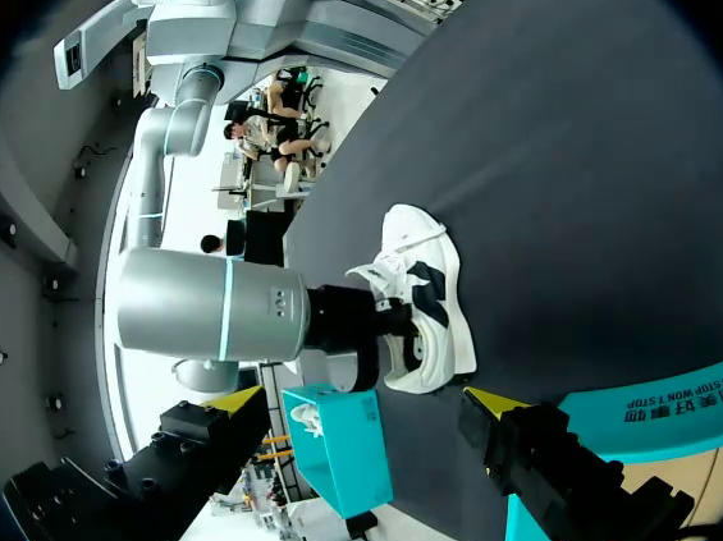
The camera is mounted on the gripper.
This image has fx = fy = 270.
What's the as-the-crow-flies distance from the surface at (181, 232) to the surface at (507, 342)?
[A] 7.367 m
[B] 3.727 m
[B]
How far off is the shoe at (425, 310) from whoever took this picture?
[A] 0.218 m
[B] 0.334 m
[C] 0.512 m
[B]
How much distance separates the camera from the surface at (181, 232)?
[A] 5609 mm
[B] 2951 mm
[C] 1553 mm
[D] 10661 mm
[B]
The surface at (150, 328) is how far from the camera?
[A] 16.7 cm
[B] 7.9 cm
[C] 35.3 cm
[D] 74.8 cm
[A]
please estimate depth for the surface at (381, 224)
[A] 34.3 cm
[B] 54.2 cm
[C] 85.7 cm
[B]
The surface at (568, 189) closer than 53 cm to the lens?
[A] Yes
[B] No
[A]
